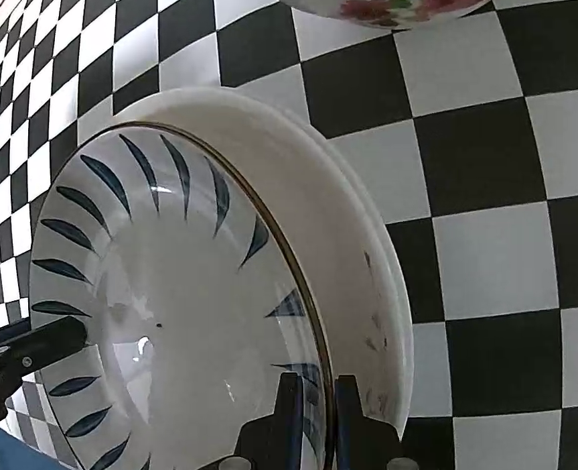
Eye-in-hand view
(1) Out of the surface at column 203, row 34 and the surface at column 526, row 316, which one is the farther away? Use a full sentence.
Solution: Of the surface at column 203, row 34 and the surface at column 526, row 316, the more remote from the camera is the surface at column 203, row 34.
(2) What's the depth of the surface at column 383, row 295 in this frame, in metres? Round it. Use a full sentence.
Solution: The photo places the surface at column 383, row 295 at a depth of 0.11 meters.
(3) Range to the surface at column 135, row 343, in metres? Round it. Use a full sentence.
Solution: The distance between the lens and the surface at column 135, row 343 is 0.19 meters.
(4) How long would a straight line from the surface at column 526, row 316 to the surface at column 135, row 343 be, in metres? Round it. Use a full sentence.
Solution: Taking depth into account, the surface at column 526, row 316 and the surface at column 135, row 343 are 0.17 meters apart.
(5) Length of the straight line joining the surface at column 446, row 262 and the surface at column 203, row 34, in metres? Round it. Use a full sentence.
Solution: The distance separating the surface at column 446, row 262 and the surface at column 203, row 34 is roughly 0.17 meters.
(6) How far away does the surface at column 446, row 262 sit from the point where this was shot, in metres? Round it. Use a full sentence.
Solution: The distance from the camera to the surface at column 446, row 262 is 0.15 meters.
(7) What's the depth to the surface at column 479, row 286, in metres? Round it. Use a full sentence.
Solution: Looking through the camera, the surface at column 479, row 286 is about 0.14 meters away.
